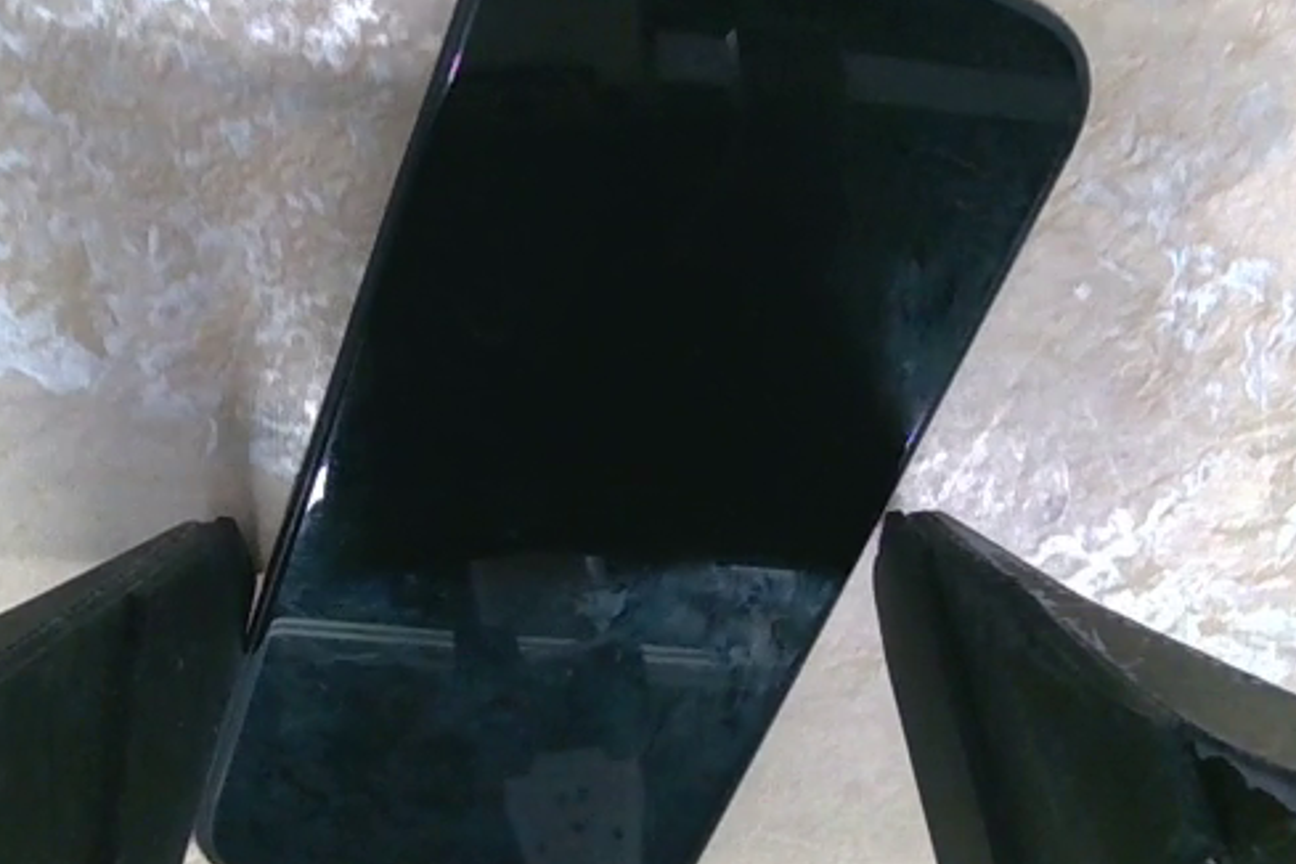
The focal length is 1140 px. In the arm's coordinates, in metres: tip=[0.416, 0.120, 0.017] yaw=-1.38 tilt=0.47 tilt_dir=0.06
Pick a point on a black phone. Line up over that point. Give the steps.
Black phone: at (754, 112)
Where the gripper would land: (566, 540)
Gap right in the image ≈ 0.021 m
Gap up in the image ≈ 0.056 m
Image right, in the arm's axes = (cos(yaw), sin(yaw)) = (cos(-1.38), sin(-1.38)) = (0.190, -0.982)
Image up, in the arm's axes = (-sin(yaw), cos(yaw)) = (0.982, 0.190)
Move = gap right * image right + gap up * image up = 0.021 * (0.190, -0.982) + 0.056 * (0.982, 0.190) = (0.059, -0.010) m
Goal = tip + move = (0.416, 0.120) + (0.059, -0.010) = (0.475, 0.110) m
Distance to move = sqrt(0.059^2 + (-0.010)^2) = 0.060 m
Lined up before the move (within 0.02 m)? 0.060 >= 0.02, so no
